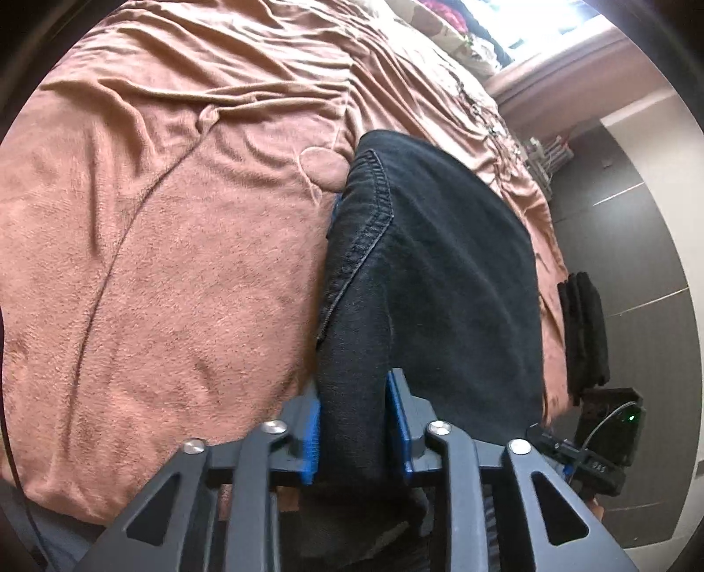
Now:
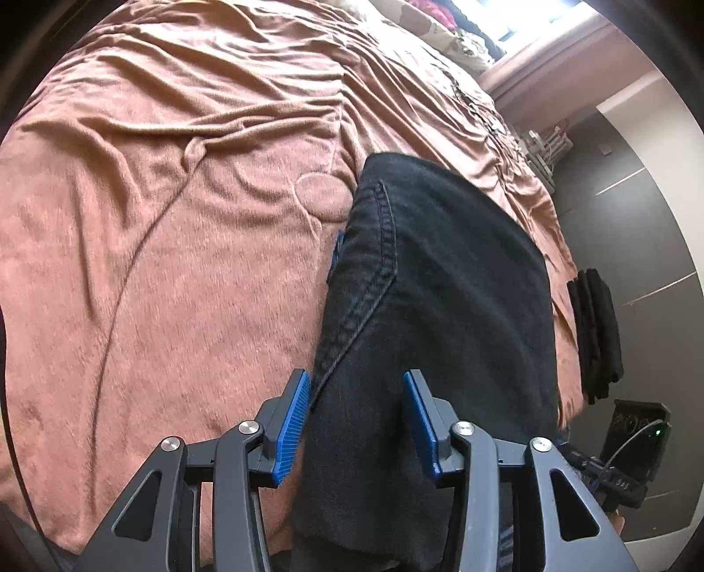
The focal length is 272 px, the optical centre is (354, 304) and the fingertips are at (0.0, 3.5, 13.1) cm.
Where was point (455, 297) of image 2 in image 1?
[441, 253]
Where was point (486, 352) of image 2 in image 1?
[471, 308]
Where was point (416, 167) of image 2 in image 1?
[406, 142]
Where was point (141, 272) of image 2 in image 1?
[148, 215]
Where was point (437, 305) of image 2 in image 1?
[425, 257]
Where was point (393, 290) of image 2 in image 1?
[386, 236]
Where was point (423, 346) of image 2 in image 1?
[413, 293]
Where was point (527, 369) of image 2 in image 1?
[511, 335]
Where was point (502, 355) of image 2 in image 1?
[486, 314]
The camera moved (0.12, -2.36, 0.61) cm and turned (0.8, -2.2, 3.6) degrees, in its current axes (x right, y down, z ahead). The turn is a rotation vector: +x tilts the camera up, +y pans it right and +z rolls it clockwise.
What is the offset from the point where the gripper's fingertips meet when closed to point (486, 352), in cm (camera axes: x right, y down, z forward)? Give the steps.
Match in image 1: (471, 308)
Lens distortion: too large to triangulate
Depth by eye ≈ 15.3 cm
Right of the camera ≈ 8.1 cm
Down from the camera ≈ 2.9 cm
From the fingertips = (right, down, depth) - fingertips = (8.1, 2.9, 15.3) - (0.0, 3.5, 13.1) = (8.1, -0.6, 2.2) cm
Would closing now pinch that exact spot? no
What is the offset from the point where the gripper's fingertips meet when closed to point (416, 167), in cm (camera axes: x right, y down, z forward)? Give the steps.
Match in image 1: (406, 142)
Lens distortion: too large to triangulate
Depth by eye ≈ 19.0 cm
Right of the camera ≈ 4.8 cm
Down from the camera ≈ -10.8 cm
From the fingertips = (right, down, depth) - fingertips = (4.8, -10.8, 19.0) - (0.0, 3.5, 13.1) = (4.8, -14.3, 5.9) cm
Would closing now pinch that exact spot? no
